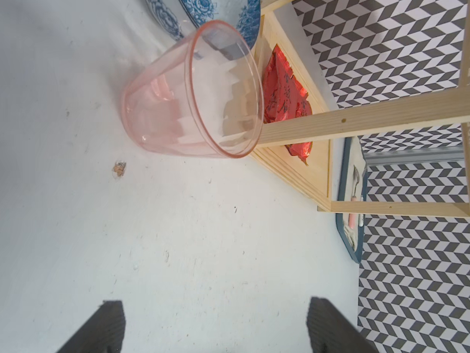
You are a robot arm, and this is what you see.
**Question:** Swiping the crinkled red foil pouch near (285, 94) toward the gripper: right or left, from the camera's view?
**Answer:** left

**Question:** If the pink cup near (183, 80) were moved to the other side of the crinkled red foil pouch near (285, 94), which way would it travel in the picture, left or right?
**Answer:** right

